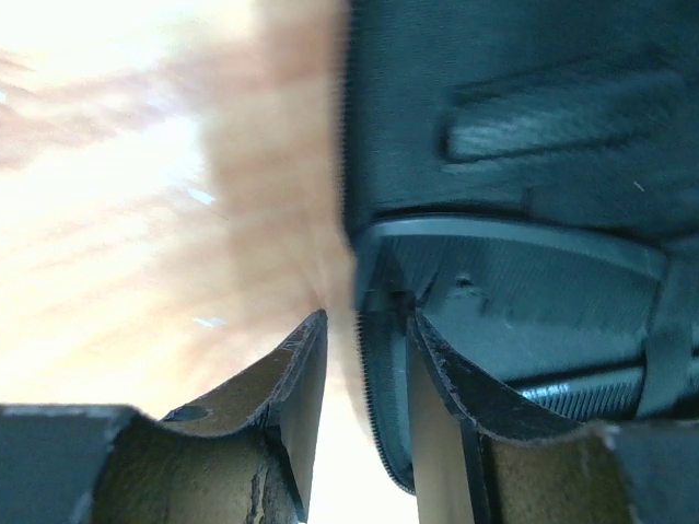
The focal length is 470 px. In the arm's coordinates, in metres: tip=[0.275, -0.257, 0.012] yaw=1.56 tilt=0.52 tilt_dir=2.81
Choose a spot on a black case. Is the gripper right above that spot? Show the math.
Black case: at (583, 137)
Going straight down, the gripper lands at: (363, 321)
Gap right in the image: about 0.063 m
Gap up in the image: about 0.057 m
Image right, in the arm's axes = (cos(yaw), sin(yaw)) = (cos(1.56), sin(1.56)) = (0.011, 1.000)
Image up, in the arm's axes = (-sin(yaw), cos(yaw)) = (-1.000, 0.011)
Move = gap right * image right + gap up * image up = 0.063 * (0.011, 1.000) + 0.057 * (-1.000, 0.011) = (-0.056, 0.064) m
Target = tip + move = (0.275, -0.257) + (-0.056, 0.064) = (0.219, -0.193) m
Length of the move = sqrt((-0.056)^2 + 0.064^2) = 0.085 m
Lined up (within 0.02 m)? 0.085 >= 0.02, so no
